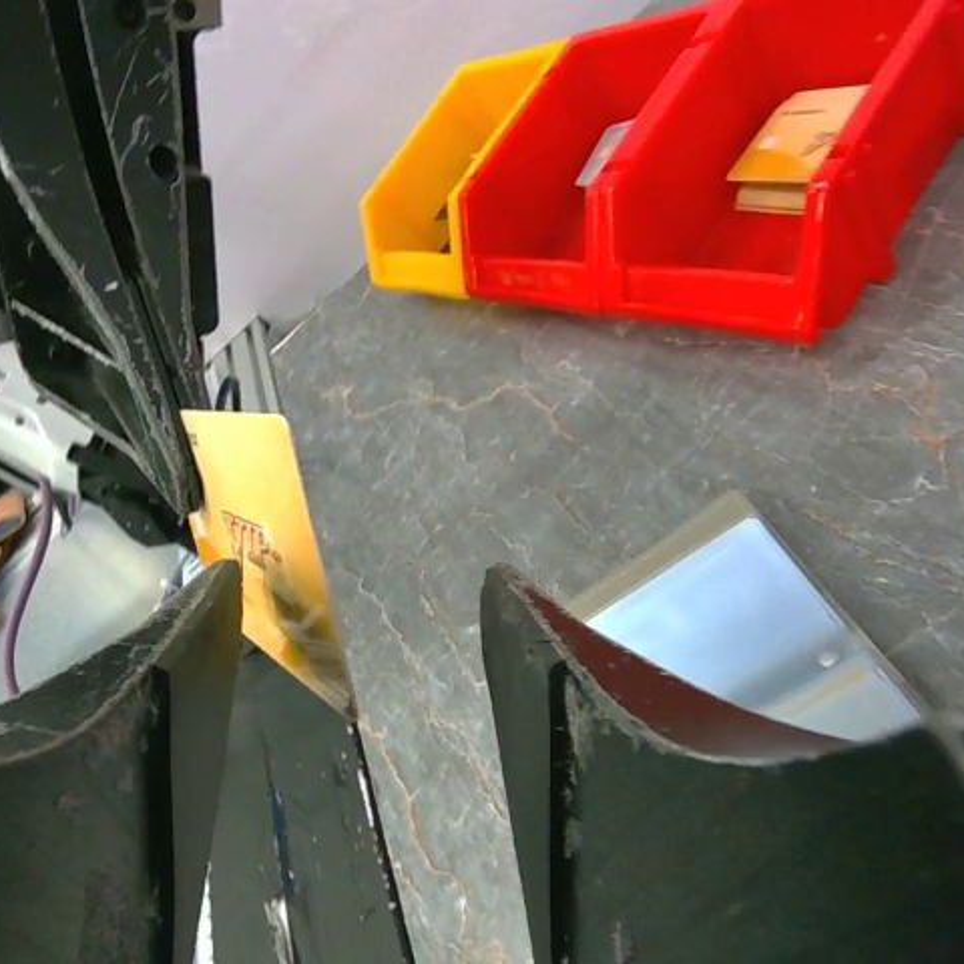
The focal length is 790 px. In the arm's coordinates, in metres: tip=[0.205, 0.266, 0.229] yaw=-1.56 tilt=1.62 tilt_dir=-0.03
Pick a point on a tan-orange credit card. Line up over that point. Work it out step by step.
Tan-orange credit card: pixel (256, 521)
Where the gripper would land: (358, 577)
Gap right in the picture ≈ -0.012 m
Gap up in the picture ≈ 0.009 m
Picture right, in the arm's axes = (cos(yaw), sin(yaw)) = (cos(-1.56), sin(-1.56)) = (0.011, -1.000)
Picture up, in the arm's axes = (-sin(yaw), cos(yaw)) = (1.000, 0.011)
Move = gap right × picture right + gap up × picture up = -0.012 × (0.011, -1.000) + 0.009 × (1.000, 0.011) = (0.009, 0.012) m
Target = tip + move = (0.205, 0.266) + (0.009, 0.012) = (0.214, 0.278) m
Length of the move = √(0.009² + 0.012²) = 0.015 m
Lined up to begin with (within 0.02 m)? 0.015 < 0.02, so yes
